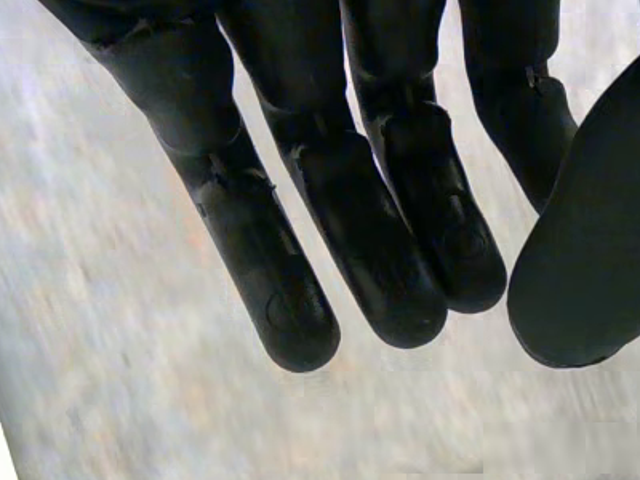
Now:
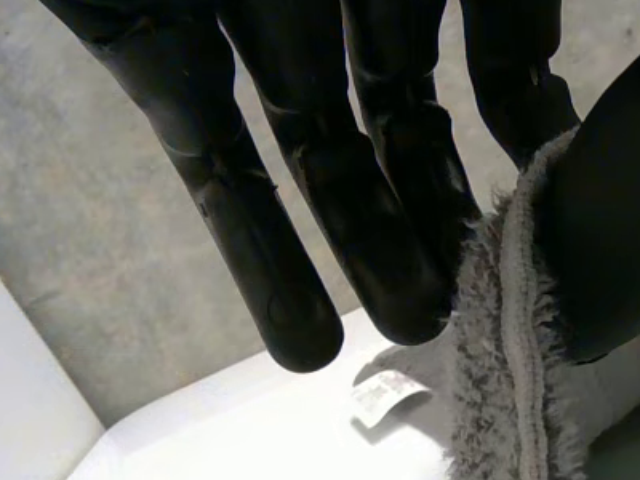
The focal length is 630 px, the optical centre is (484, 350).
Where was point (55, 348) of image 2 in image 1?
out of view
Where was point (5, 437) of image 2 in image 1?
out of view
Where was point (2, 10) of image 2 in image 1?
[161, 459]
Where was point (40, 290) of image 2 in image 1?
out of view
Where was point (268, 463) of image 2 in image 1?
out of view
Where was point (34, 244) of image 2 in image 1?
out of view
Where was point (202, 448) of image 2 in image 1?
out of view
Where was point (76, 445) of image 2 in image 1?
out of view
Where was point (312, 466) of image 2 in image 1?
out of view
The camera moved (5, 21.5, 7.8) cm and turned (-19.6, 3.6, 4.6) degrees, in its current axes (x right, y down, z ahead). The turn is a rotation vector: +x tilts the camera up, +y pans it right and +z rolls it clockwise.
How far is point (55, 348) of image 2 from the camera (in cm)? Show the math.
Match in image 1: out of view, so can't triangulate
Depth ≈ 62.1 cm
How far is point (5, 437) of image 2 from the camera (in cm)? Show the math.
Match in image 1: out of view, so can't triangulate
Depth ≈ 49.5 cm
